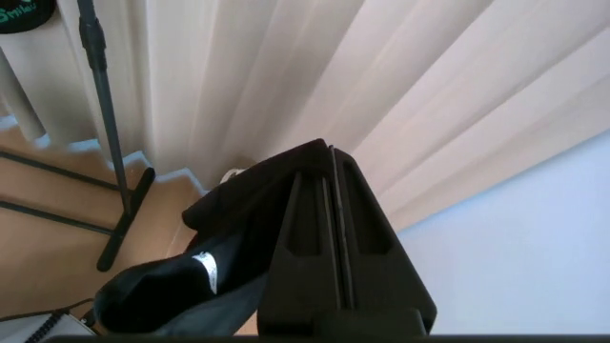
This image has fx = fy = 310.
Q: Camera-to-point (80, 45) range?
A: From where the picture was taken, point (80, 45) is about 74.7 cm away.
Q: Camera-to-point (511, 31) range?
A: From where the picture was taken, point (511, 31) is about 58.5 cm away.
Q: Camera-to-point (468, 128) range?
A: From where the picture was taken, point (468, 128) is about 79.5 cm away.
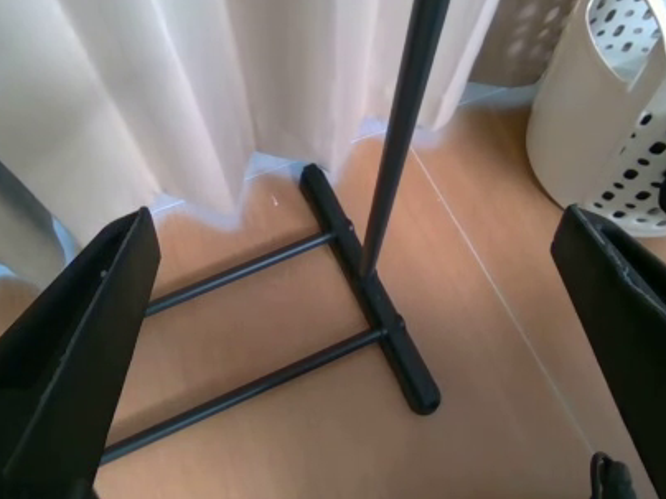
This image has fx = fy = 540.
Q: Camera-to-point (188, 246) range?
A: From where the picture was taken, point (188, 246) is about 83.4 cm away.
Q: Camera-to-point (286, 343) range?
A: From where the picture was taken, point (286, 343) is about 76.9 cm away.
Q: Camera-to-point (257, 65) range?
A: From where the picture was taken, point (257, 65) is about 67.8 cm away.
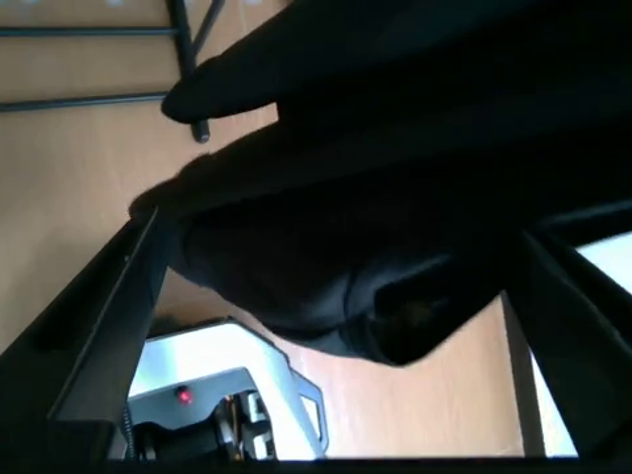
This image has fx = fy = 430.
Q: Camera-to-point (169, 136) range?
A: From where the picture was taken, point (169, 136) is about 110.0 cm away.
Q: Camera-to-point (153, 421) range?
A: From where the picture was taken, point (153, 421) is about 82.3 cm away.
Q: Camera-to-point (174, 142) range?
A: From where the picture was taken, point (174, 142) is about 110.6 cm away.
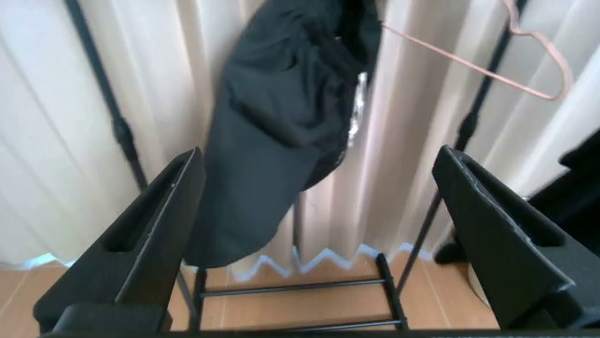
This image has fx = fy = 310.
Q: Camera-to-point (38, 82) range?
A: From where the picture was taken, point (38, 82) is about 75.4 cm away.
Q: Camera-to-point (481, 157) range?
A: From where the picture was taken, point (481, 157) is about 100.9 cm away.
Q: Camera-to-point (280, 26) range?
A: From where the picture was taken, point (280, 26) is about 43.1 cm away.
